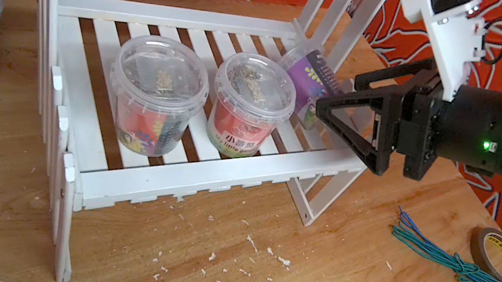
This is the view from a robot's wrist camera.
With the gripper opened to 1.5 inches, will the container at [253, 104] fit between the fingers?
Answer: No
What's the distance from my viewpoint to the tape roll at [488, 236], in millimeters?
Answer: That's 650 millimeters.
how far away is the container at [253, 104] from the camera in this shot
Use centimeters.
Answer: Roughly 31.6 centimeters from the viewpoint.
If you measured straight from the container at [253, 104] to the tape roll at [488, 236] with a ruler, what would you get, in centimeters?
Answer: approx 52.7 centimeters
